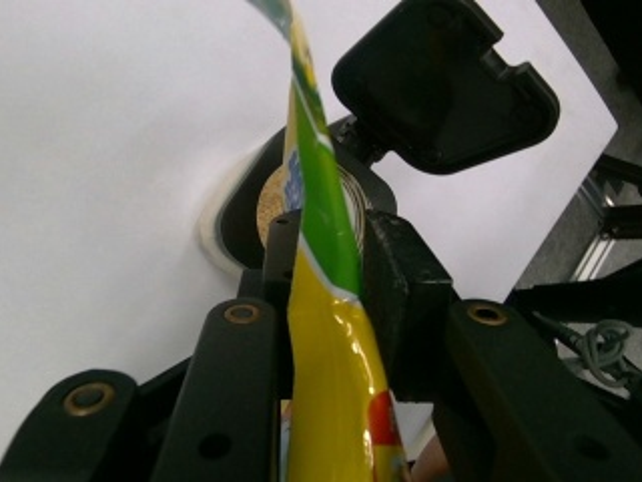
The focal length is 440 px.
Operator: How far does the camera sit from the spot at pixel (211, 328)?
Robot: approximately 7.2cm
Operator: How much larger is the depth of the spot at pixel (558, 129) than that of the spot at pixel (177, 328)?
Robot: approximately 13.0cm
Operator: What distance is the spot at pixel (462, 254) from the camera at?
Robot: approximately 34.3cm
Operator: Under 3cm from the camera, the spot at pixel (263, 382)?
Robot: nope
